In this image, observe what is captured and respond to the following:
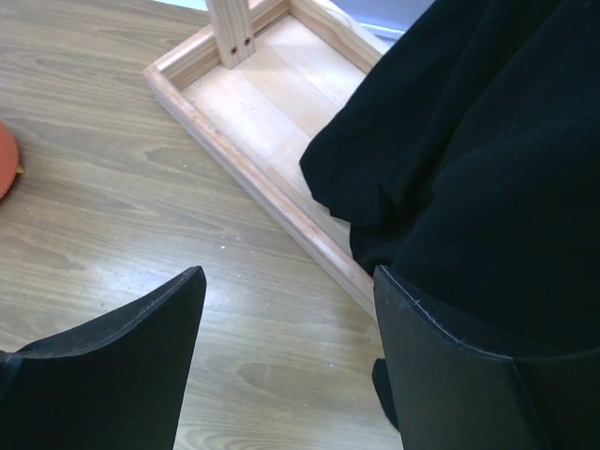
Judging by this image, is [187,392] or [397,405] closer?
[397,405]

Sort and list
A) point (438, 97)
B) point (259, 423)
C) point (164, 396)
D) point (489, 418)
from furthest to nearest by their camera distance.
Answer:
point (259, 423)
point (438, 97)
point (164, 396)
point (489, 418)

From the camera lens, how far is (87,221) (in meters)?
0.419

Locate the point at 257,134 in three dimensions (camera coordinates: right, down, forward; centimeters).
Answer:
(-5.5, -11.3, 45.1)

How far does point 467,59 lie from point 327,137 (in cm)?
16.1

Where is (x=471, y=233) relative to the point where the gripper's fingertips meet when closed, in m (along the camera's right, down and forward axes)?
(0.077, -0.017, 0.005)

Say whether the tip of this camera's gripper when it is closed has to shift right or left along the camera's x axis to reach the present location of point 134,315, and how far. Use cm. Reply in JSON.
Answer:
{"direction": "left", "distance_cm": 3.8}

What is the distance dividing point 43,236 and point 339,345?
1.155ft

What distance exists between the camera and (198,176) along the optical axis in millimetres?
438

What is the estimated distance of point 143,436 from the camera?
9.4 cm

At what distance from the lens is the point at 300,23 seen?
50.6cm

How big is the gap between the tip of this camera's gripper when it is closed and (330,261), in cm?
21.4

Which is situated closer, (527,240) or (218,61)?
(527,240)

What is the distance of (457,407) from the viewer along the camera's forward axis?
0.229 feet

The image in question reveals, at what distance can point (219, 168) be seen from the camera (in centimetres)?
44.2

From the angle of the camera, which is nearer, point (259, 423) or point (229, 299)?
point (259, 423)

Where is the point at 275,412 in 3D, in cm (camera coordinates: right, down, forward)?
(-2.7, 18.2, 35.8)

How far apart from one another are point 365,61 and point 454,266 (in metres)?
0.376

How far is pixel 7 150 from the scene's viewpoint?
40.9 centimetres

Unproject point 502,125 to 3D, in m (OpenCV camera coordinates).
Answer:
(0.090, -0.046, 0.165)

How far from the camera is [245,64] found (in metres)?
0.483

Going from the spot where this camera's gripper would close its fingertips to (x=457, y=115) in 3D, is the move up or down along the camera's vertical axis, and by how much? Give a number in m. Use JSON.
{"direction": "up", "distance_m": 0.088}

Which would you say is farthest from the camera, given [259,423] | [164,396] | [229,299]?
[229,299]

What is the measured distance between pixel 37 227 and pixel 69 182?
62mm

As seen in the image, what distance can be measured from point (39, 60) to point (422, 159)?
529 millimetres

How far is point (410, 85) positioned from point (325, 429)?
1.062 feet

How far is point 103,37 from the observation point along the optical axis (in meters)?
0.504
